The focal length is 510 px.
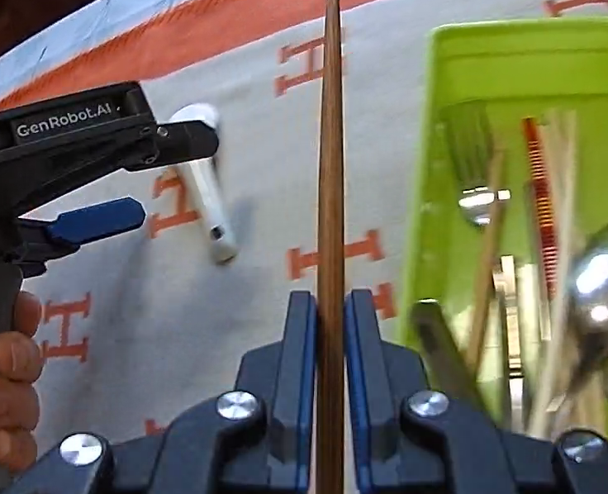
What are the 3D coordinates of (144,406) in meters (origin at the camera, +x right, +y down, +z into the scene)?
(-0.080, 0.082, 0.239)

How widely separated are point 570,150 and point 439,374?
11.7cm

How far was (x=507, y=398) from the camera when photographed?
0.168 metres

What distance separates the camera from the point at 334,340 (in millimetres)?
120

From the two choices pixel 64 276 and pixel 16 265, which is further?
pixel 64 276

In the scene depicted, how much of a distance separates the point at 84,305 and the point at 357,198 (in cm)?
17.4

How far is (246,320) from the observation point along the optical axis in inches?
9.43

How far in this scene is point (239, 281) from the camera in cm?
25.0

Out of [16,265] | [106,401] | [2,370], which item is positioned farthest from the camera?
[106,401]

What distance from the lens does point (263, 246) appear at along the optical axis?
254 millimetres

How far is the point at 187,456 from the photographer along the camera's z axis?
2.82 inches

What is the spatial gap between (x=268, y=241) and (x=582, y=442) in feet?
0.649

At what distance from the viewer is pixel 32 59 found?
0.490 m

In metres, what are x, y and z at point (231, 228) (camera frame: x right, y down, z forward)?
(-0.038, -0.009, 0.266)

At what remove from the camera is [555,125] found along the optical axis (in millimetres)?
209

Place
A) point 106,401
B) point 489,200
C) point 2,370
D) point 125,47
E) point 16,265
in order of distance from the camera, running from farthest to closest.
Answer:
point 125,47, point 106,401, point 489,200, point 16,265, point 2,370

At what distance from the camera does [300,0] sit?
1.093ft

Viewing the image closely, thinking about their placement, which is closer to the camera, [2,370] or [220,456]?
[220,456]

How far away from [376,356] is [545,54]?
181mm

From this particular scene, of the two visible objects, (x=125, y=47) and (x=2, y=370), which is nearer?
(x=2, y=370)

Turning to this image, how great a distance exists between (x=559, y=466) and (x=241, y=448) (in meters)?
0.051

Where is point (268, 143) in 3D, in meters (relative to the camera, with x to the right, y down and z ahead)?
(-0.021, -0.059, 0.283)

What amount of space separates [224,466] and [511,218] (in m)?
0.173
